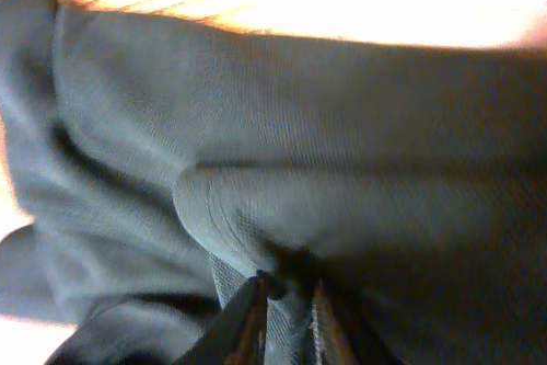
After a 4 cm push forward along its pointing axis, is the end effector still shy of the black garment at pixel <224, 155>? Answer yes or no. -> No.
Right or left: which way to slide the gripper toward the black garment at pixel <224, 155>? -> left
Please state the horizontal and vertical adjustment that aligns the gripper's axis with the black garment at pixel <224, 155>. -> 1.9 cm left; 3.0 cm up.
